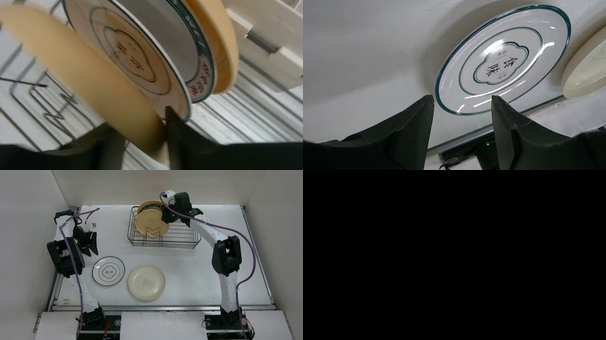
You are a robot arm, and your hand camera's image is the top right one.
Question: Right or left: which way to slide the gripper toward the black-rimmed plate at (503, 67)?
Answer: Right.

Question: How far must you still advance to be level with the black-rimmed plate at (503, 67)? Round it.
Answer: 9 centimeters.

